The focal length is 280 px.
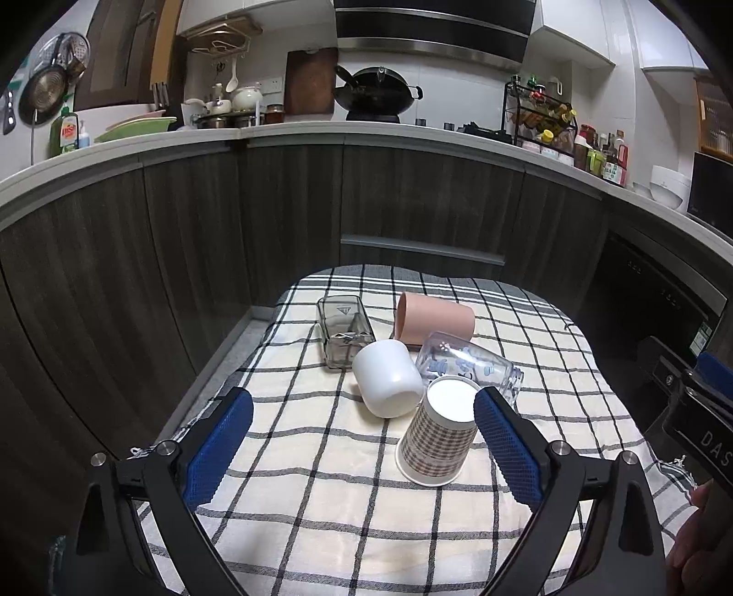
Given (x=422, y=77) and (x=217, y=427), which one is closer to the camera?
(x=217, y=427)

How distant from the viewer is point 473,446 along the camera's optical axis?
0.261 m

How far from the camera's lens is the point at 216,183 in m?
0.742

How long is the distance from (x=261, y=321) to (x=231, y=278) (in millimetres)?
301

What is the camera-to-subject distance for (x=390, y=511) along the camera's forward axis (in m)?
0.200

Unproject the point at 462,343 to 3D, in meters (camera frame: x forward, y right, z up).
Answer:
(0.305, 0.112, -0.037)

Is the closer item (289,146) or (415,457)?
(415,457)

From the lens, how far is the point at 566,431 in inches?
10.45

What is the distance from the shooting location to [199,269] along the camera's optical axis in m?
0.752

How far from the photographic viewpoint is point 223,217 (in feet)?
2.716

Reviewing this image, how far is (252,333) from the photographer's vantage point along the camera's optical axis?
1.129 m

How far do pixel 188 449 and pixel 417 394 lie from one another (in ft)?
0.785

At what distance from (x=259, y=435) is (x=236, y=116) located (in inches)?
56.58

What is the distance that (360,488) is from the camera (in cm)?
21.9

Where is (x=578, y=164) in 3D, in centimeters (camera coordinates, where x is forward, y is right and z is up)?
(83.2, 93.9, 63.9)

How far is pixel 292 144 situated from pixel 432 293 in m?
0.671

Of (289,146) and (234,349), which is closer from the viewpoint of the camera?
(289,146)

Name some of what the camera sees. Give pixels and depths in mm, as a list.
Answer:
- plaid paper cup [435, 438]: 199 mm
- white cup [387, 385]: 265 mm
